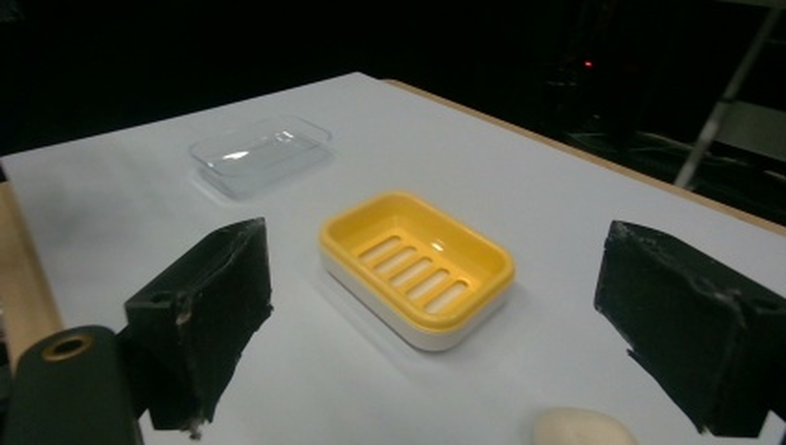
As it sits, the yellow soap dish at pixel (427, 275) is 4cm tall.
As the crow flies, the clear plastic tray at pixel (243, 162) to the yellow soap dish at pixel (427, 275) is 26cm.
